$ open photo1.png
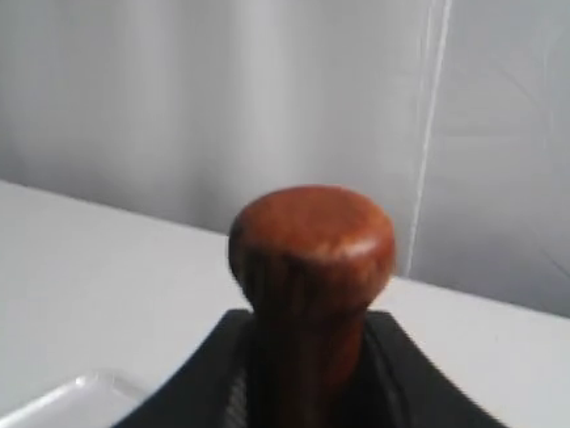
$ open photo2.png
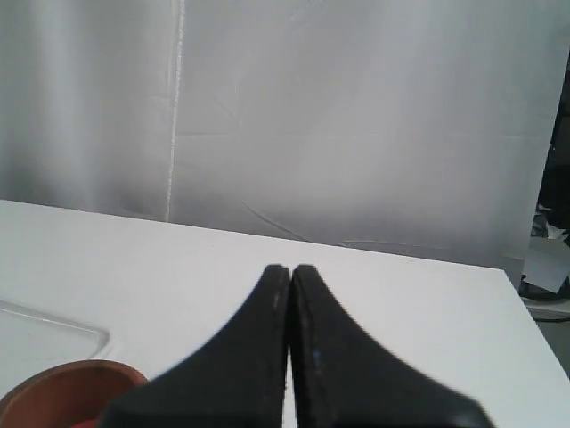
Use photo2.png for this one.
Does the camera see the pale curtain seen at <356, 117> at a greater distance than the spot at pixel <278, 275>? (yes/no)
Yes
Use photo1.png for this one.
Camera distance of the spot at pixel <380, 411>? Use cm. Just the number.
8.1
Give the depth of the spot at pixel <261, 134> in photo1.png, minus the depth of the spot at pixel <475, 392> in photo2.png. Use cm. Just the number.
36.1
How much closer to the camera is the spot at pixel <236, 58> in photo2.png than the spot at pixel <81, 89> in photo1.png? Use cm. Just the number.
13.4
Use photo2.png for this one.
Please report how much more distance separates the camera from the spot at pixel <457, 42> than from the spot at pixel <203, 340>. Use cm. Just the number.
23.3
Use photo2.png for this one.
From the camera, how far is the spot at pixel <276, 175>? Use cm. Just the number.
83.3
